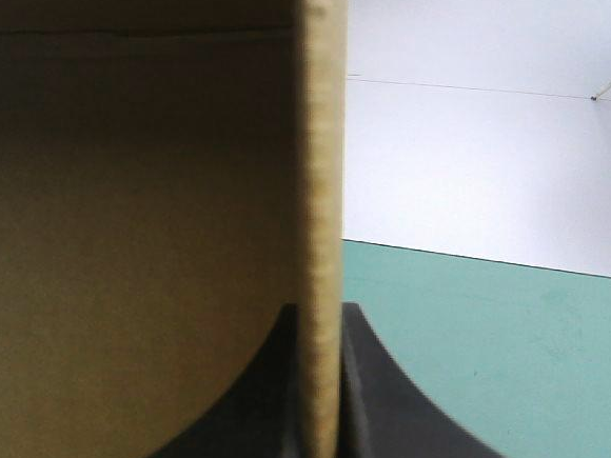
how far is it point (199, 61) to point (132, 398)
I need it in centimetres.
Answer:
11.7 cm
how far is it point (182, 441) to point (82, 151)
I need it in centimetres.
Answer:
13.7 cm
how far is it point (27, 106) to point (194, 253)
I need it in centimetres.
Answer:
7.7 cm
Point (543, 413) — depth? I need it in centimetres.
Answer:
47.4 cm
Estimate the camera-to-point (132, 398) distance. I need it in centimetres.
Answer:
18.4 cm
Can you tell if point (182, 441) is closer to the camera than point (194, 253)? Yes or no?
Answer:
yes
